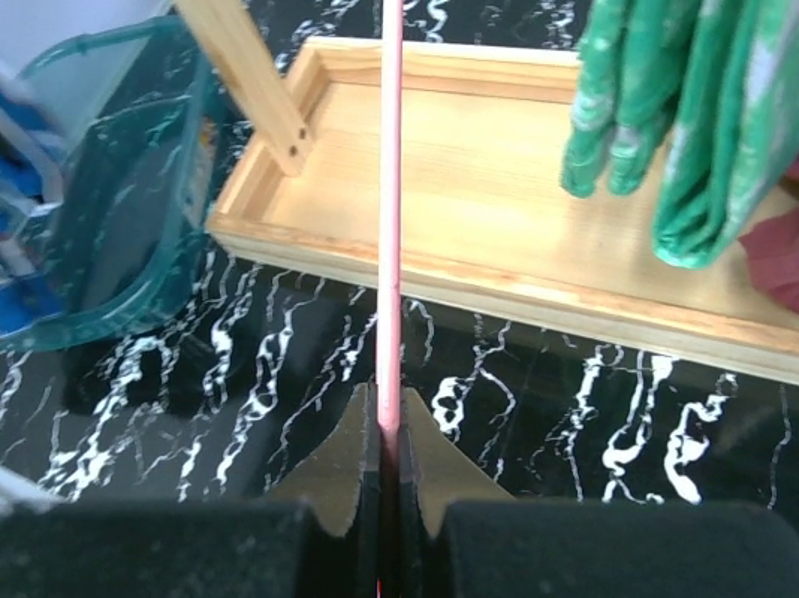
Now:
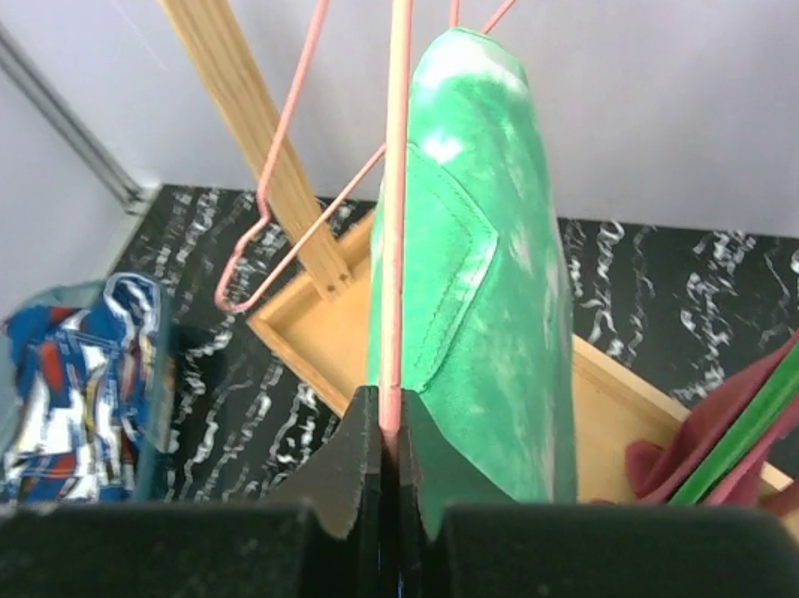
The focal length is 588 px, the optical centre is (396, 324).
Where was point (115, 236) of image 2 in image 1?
[155, 12]
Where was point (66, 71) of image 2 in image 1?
out of view
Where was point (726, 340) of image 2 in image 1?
out of view
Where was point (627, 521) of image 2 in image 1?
on the gripper
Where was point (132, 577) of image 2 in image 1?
on the gripper
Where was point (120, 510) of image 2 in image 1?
on the gripper
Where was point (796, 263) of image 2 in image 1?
out of view
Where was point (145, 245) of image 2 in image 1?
hidden
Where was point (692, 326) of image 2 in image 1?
out of view
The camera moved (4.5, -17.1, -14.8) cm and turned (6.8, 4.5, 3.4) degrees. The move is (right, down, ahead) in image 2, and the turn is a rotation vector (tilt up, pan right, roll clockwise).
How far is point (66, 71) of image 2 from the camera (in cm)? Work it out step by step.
Same point in image 1: out of view, so can't triangulate
Depth by eye ~ 80.1 cm
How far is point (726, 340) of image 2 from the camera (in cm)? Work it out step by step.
Same point in image 1: out of view, so can't triangulate
Depth by eye ~ 65.4 cm
